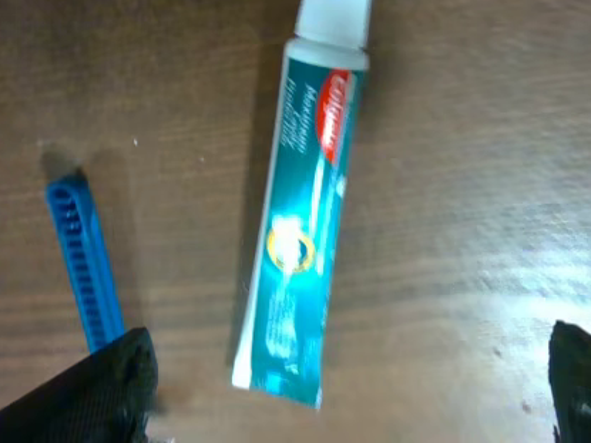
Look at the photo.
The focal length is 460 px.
- Could the gripper sweep through the whole right half of the photo and hit the blue handle?
- no
- If the toothpaste tube and the blue handle are sorted by x with reverse=False, which ends up last, the toothpaste tube or the blue handle?
- the toothpaste tube
